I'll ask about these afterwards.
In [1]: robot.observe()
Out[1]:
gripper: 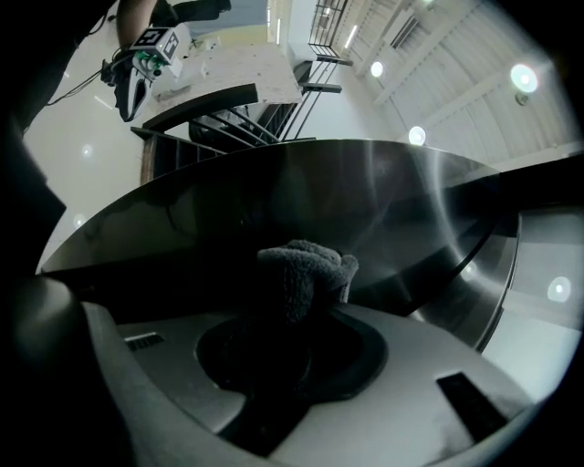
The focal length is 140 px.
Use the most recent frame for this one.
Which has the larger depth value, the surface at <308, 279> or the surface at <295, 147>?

The surface at <295, 147>.

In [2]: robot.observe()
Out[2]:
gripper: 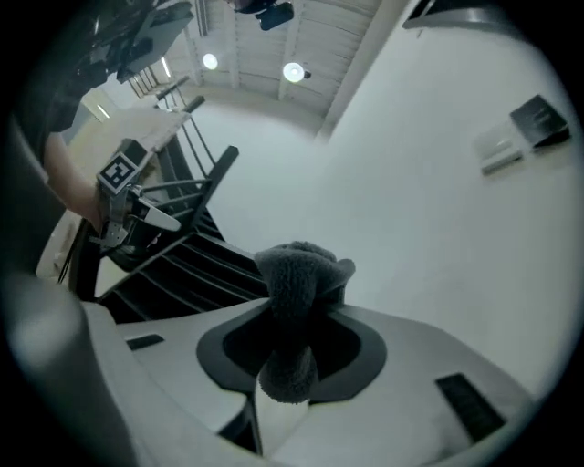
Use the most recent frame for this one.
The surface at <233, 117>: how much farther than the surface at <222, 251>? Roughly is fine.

Approx. 127cm.

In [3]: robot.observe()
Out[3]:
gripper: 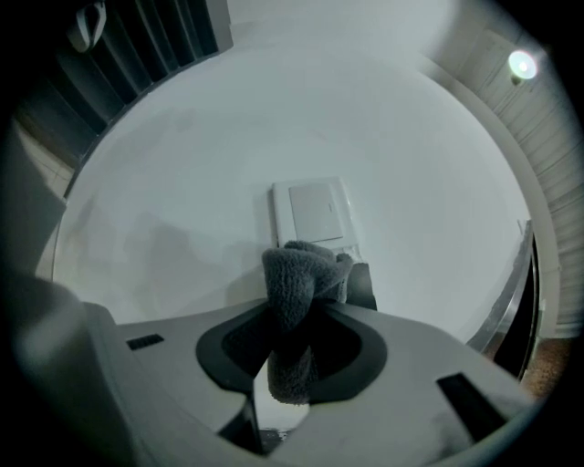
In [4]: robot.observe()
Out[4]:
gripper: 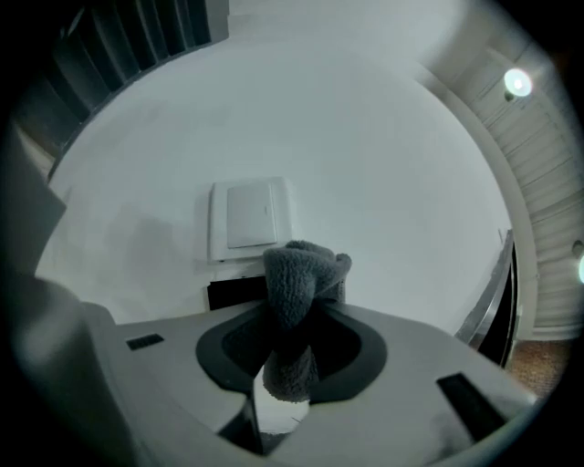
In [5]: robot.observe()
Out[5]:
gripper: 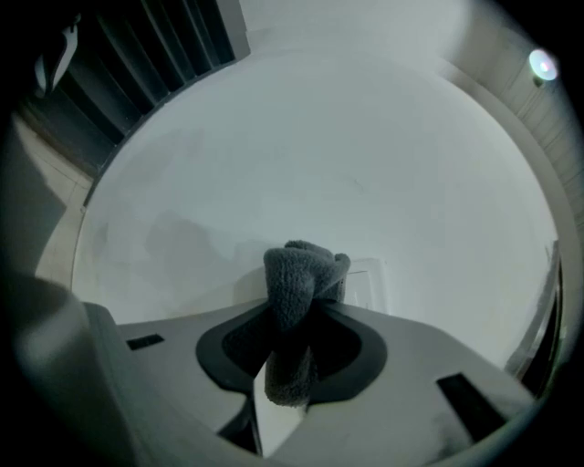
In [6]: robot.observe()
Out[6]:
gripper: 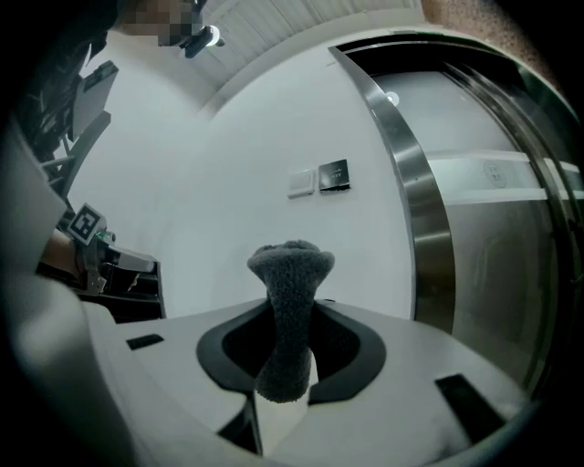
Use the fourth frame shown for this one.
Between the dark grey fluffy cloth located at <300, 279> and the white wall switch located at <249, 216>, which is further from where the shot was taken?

The white wall switch.

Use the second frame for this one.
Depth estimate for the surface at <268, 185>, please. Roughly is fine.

Approx. 273cm.

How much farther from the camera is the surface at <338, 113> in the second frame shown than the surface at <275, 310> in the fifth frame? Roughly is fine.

286cm.

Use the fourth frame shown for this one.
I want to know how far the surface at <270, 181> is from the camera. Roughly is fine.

Approx. 13cm.

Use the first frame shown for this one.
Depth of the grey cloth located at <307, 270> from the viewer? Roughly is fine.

Approx. 8cm.

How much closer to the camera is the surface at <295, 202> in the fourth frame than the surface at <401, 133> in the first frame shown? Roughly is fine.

283cm.

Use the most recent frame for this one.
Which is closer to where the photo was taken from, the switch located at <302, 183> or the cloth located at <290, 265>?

The cloth.

